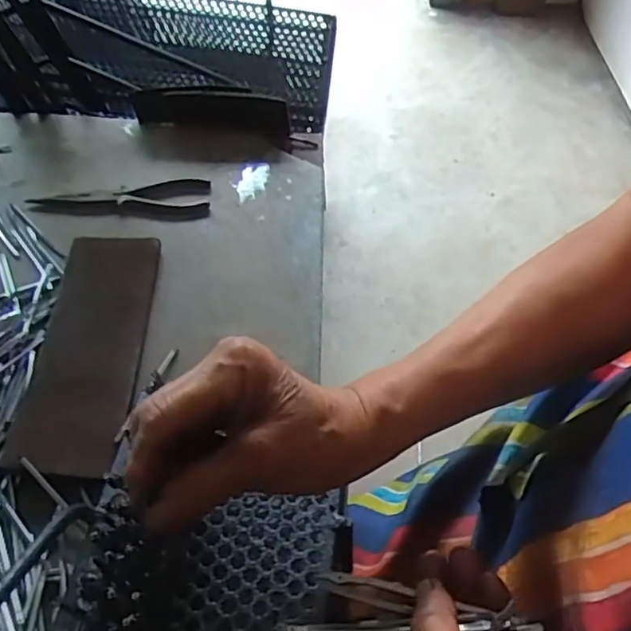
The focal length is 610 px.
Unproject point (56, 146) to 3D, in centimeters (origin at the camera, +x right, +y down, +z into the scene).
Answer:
(-30.2, -19.7, 72.8)

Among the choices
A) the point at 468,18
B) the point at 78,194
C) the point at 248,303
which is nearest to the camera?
the point at 248,303

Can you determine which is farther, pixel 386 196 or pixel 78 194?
pixel 386 196

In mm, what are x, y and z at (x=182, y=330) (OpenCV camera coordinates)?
(-120, 13, 566)

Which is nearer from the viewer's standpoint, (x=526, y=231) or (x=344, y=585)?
(x=344, y=585)

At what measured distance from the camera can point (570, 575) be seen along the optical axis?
288mm

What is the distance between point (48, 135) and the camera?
0.747 meters

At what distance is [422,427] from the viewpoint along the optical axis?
314 millimetres

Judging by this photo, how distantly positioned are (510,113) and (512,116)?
0.53 inches

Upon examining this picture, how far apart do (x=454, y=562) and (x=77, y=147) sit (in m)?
0.630

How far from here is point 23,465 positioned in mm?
463

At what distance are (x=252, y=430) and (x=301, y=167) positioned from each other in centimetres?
48.1

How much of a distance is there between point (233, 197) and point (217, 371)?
16.74 inches

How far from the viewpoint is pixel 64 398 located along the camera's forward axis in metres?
0.505

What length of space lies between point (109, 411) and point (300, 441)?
0.917 feet

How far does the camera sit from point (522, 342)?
0.319 m

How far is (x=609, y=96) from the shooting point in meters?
1.667

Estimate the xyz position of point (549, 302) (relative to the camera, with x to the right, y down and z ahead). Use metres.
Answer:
(0.125, -0.007, 0.322)

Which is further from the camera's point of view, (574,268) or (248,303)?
(248,303)

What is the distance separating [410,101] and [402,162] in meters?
0.260

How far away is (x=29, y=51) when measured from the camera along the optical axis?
0.723 m

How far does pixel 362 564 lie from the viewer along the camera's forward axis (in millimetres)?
423

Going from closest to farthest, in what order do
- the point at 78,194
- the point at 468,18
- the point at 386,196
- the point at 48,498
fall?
the point at 48,498, the point at 78,194, the point at 386,196, the point at 468,18
